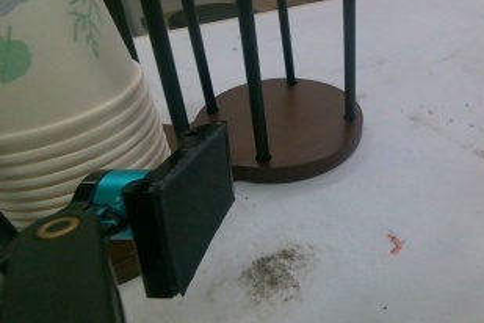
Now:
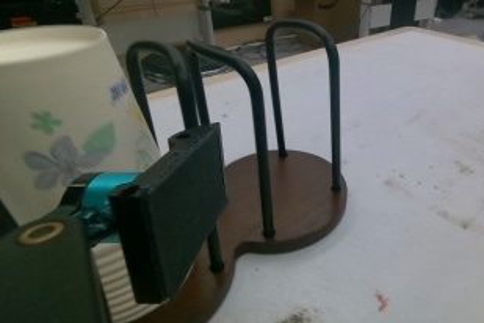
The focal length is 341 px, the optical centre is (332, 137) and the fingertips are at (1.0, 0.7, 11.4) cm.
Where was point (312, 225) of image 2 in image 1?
[317, 153]
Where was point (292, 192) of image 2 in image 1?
[298, 119]
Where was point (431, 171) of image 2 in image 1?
[467, 109]
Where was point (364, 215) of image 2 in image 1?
[381, 149]
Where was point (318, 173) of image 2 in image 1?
[332, 102]
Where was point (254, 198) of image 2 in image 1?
[252, 123]
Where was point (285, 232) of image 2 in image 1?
[284, 159]
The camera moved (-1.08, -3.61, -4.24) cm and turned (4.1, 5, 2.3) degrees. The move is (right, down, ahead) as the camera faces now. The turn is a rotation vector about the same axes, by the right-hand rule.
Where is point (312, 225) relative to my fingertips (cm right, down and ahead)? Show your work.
In image 1: (317, 153)
Lens distortion: small
Without the rotation = (317, 153) rotated by (-4.1, -5, -2.3) degrees = (288, 179)
Disparity in y = 179 - 225 = -46 px
Pixels from centre = 179 - 137 = 42 px
Depth = (focal length * move down - pixels from centre * move ahead) / disparity = (341 * (-3.61) - 42 * (-4.24)) / (-46) = (-1231.01 - (-178.08)) / (-46) = -1052.93 / (-46) = 22.9 cm
Right of the camera = (x - centre x) * depth / focal length = (312 - 332) * 22.9 / 341 = -1.3 cm
Down from the camera = (y - centre y) * depth / focal length = (225 - 137) * 22.9 / 341 = 5.9 cm
From the fingertips = (right, down, depth) - fingertips = (-1.3, 5.9, 22.9) - (1.0, 0.7, 11.4) = (-2.3, 5.2, 11.5) cm
Would the fingertips close on that exact spot? no
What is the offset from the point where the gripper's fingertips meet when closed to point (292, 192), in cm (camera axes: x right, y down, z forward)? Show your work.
In image 1: (298, 119)
Lens distortion: small
Without the rotation = (298, 119) rotated by (-4.1, -5, -2.3) degrees = (267, 145)
Disparity in y = 145 - 192 = -47 px
Pixels from centre = 145 - 137 = 8 px
Depth = (focal length * move down - pixels from centre * move ahead) / disparity = (341 * (-3.61) - 8 * (-4.24)) / (-47) = (-1231.01 - (-33.92)) / (-47) = -1197.09 / (-47) = 25.5 cm
Right of the camera = (x - centre x) * depth / focal length = (292 - 332) * 25.5 / 341 = -3.0 cm
Down from the camera = (y - centre y) * depth / focal length = (192 - 137) * 25.5 / 341 = 4.1 cm
From the fingertips = (right, down, depth) - fingertips = (-3.0, 4.1, 25.5) - (1.0, 0.7, 11.4) = (-4.0, 3.4, 14.1) cm
Would the fingertips close on that exact spot? no
